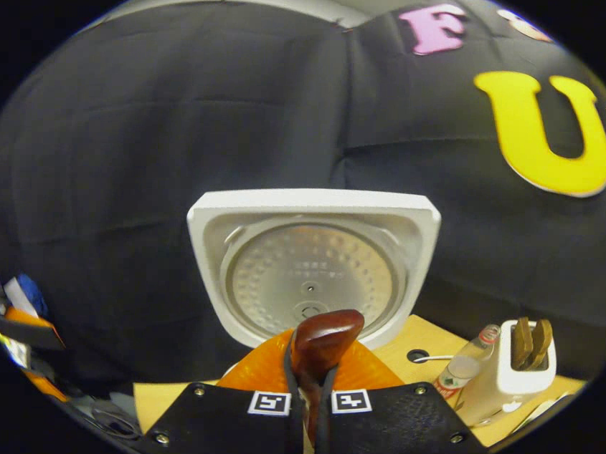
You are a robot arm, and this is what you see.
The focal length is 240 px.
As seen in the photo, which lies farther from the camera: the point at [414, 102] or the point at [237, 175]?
the point at [237, 175]
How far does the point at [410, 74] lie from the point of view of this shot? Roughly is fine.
~38 cm
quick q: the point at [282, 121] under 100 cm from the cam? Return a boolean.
true
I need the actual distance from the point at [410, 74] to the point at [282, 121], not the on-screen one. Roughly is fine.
~42 cm
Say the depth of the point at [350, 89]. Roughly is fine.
~49 cm
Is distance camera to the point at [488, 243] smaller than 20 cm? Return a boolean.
false
